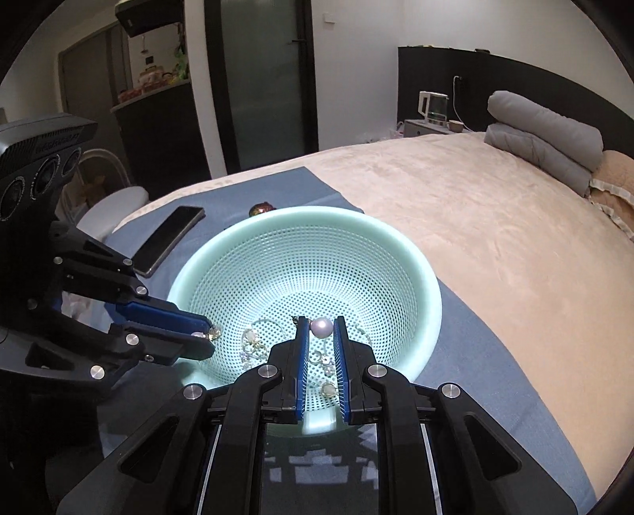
- the spot at <484, 302> depth: 227 millimeters
- distance from camera to the spot at <352, 399>: 66 millimeters
- the spot at <490, 266> observed depth: 268 millimeters
